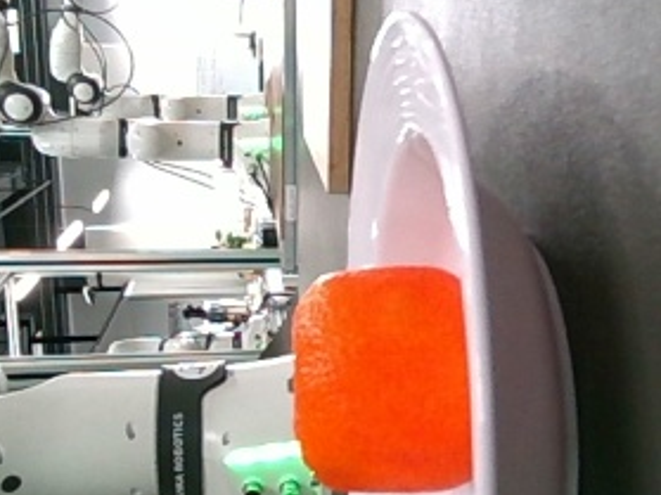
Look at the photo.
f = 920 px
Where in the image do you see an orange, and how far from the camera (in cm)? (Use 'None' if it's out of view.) x=387, y=380, 22.6 cm
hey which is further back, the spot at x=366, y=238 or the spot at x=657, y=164 the spot at x=366, y=238
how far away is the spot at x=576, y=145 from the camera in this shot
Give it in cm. About 20.1 cm from the camera.
